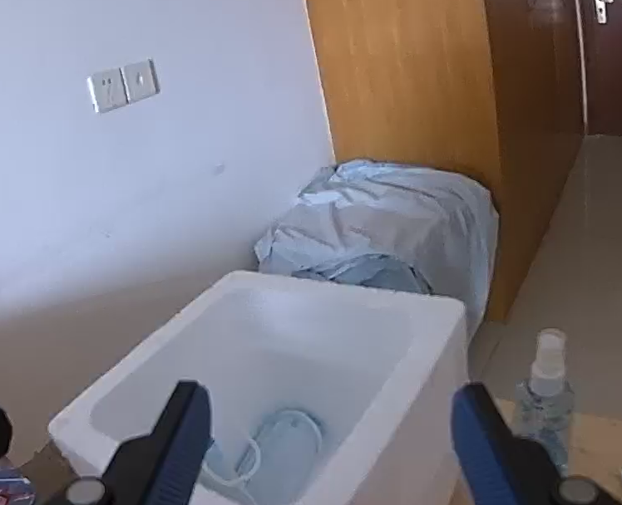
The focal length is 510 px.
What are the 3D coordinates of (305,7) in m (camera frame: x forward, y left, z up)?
(1.532, 0.023, 0.800)

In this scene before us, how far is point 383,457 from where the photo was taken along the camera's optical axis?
19.4 cm

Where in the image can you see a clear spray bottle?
[544,402]

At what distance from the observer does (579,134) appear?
304.8 centimetres

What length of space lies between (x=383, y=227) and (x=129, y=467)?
1.280 m

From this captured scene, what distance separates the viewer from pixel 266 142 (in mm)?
1477

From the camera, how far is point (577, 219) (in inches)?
87.94

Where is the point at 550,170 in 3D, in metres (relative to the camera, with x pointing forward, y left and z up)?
(2.157, -1.103, 0.384)

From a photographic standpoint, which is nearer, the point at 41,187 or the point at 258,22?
the point at 41,187

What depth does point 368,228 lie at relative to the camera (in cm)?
135.0

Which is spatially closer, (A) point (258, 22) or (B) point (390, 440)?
(B) point (390, 440)

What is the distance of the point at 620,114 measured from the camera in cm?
316.3

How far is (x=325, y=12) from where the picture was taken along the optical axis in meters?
1.514

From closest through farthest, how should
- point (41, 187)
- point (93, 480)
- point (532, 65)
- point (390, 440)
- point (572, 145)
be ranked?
point (93, 480), point (390, 440), point (41, 187), point (532, 65), point (572, 145)

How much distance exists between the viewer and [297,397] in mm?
368

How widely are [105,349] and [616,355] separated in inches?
58.18

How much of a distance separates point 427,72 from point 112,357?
1175mm

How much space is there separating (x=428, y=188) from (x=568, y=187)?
1.583 metres
